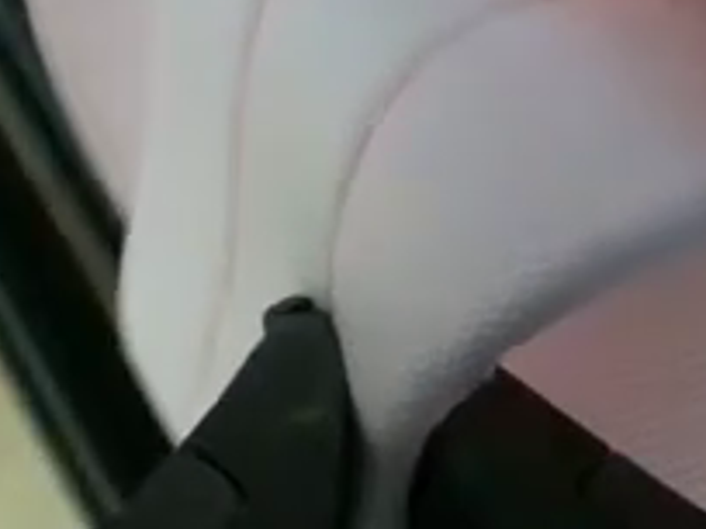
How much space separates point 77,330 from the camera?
20.9 centimetres

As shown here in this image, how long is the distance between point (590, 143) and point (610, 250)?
11 mm

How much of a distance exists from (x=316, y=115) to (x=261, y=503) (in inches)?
2.14

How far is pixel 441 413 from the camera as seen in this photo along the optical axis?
80 millimetres

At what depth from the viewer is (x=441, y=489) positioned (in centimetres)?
7.2

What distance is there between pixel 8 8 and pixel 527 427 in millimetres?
148

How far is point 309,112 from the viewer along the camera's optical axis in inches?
4.47

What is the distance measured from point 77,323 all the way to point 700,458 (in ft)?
0.38

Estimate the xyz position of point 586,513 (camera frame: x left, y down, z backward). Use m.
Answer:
(-0.013, 0.014, -0.067)

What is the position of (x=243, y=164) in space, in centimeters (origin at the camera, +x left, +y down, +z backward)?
(1.3, -1.2, -12.9)

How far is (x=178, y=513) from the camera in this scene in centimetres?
6.5

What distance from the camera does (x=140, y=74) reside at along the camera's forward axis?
0.589 feet

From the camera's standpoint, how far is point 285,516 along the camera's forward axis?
0.07m

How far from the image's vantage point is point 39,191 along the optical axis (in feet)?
0.67

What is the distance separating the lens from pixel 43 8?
0.19m

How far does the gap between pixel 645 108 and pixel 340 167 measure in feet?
0.09

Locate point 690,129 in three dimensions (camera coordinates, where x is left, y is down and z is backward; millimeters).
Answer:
(-27, -11, -94)
